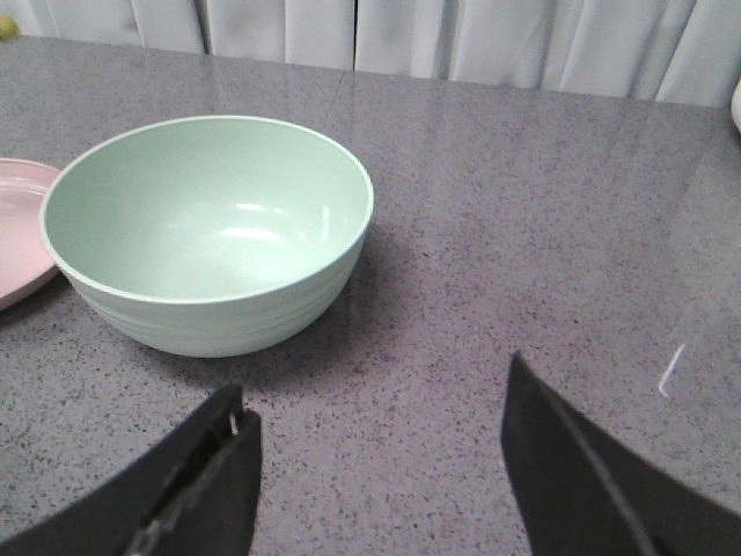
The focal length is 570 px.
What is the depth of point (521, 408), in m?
0.102
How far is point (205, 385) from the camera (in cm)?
36.2
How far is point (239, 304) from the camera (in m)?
0.288
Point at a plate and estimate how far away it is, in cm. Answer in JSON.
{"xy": [27, 265], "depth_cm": 42.5}
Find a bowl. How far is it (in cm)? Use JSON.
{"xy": [210, 232], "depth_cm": 44.8}
